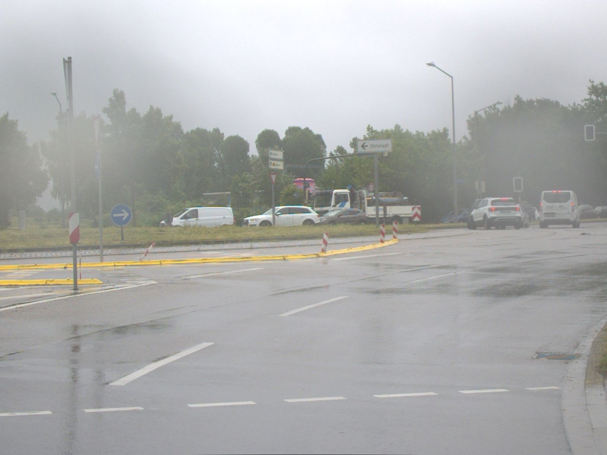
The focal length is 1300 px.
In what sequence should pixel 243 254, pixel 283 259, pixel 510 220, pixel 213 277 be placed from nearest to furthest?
1. pixel 213 277
2. pixel 283 259
3. pixel 243 254
4. pixel 510 220

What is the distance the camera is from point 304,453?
25.6 feet

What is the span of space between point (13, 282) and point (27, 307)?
14.0ft

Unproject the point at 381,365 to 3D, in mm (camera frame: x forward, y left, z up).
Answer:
(45736, -2755, -4814)

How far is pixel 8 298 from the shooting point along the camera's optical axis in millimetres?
18863

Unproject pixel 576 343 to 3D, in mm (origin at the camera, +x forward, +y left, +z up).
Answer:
(13245, -2781, -1176)

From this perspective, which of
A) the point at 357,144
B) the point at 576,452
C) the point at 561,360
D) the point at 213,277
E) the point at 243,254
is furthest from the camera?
the point at 357,144

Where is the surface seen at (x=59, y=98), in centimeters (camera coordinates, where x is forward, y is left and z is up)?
(2067, 388, 204)

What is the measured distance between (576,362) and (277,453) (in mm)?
5085

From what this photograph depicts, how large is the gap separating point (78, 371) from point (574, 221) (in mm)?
52180

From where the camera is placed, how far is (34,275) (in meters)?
24.4

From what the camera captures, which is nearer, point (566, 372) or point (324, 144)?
point (566, 372)

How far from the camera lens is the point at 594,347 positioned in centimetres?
1309

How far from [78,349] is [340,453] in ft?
44.7

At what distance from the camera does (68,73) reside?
68.5ft

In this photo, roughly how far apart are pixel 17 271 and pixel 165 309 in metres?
9.35

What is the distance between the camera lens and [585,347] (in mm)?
13164

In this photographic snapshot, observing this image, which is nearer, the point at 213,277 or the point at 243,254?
the point at 213,277

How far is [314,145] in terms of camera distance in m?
45.7

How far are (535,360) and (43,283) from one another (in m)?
11.6

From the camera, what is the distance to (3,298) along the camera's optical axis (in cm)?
2065

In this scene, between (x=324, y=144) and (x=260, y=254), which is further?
(x=324, y=144)

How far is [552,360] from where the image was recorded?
40.7 feet
